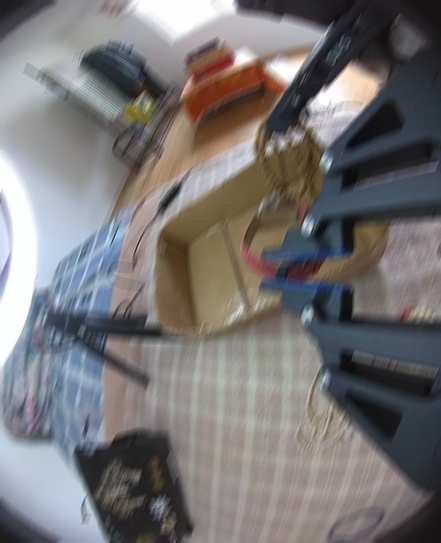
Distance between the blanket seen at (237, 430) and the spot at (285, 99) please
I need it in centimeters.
around 32.3 cm
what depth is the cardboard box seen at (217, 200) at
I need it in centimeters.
around 28.3 cm
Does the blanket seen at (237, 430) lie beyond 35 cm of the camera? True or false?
false
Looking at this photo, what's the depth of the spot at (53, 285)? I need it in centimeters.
around 103.7 cm
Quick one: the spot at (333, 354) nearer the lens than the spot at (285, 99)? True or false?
true
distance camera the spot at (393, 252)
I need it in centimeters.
around 16.4 cm
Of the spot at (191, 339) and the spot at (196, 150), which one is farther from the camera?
the spot at (196, 150)
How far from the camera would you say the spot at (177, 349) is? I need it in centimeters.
around 28.5 cm
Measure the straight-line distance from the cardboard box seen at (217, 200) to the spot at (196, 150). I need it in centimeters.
around 116.8 cm
